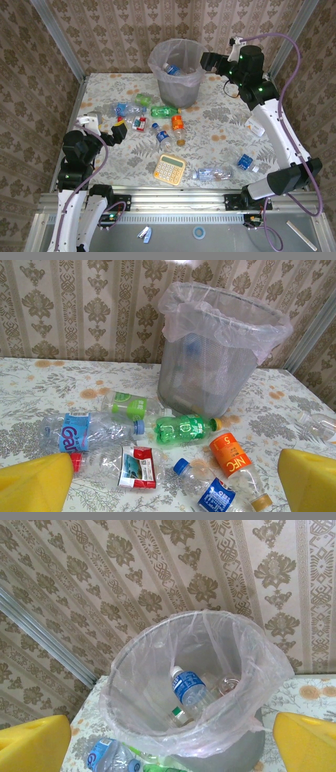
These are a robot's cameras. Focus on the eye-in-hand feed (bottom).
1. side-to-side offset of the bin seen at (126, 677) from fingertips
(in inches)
3.3 inches left.
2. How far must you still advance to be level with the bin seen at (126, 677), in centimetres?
26.9 centimetres.
